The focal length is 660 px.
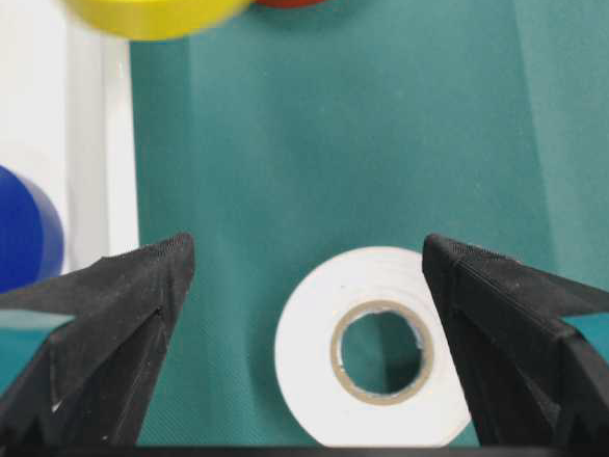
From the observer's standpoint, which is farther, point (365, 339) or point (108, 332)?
point (365, 339)

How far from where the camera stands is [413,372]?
0.826ft

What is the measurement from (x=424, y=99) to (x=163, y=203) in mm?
116

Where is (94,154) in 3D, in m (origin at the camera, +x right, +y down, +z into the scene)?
(-0.089, -0.031, 0.277)

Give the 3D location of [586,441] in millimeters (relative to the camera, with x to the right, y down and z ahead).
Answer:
(36, 28, 86)

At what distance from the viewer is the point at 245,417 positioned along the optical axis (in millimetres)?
254

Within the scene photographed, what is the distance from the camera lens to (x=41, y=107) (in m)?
0.283

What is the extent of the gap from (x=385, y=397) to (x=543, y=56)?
0.152m

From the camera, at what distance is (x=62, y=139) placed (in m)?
0.279

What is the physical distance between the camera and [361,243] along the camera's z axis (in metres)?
0.264

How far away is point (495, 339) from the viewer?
0.388ft

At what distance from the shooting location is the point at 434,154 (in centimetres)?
26.8

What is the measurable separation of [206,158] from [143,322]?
0.145 meters

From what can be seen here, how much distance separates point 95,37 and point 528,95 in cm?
18.6

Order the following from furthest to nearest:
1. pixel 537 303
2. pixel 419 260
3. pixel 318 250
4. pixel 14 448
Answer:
pixel 318 250 > pixel 419 260 > pixel 537 303 > pixel 14 448

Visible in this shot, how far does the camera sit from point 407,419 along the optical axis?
0.758 feet

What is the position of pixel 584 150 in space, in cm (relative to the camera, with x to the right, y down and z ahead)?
(11.1, -3.1, 26.4)

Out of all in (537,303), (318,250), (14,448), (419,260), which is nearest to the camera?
(14,448)

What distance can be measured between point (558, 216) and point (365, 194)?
2.97 inches

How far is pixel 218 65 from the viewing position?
28.3 centimetres

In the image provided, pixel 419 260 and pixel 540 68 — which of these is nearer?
pixel 419 260

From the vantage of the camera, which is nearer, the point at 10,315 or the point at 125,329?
the point at 10,315

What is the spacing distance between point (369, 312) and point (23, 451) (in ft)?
0.576
